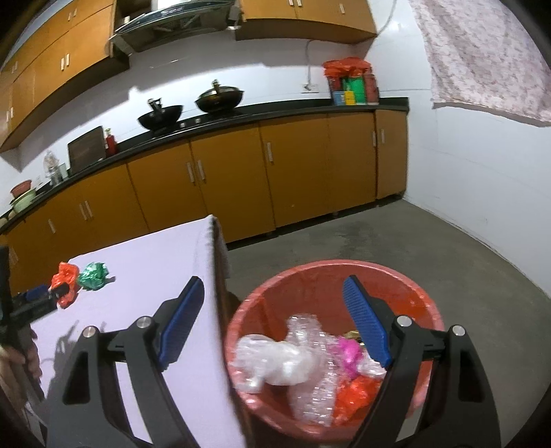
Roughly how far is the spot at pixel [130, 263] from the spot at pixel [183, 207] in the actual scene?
Looks like 736mm.
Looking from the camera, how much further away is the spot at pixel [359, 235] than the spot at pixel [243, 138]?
About 202mm.
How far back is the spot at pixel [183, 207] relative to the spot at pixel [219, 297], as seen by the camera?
Something like 797mm.
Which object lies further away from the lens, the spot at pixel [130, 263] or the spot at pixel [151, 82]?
The spot at pixel [151, 82] is further.
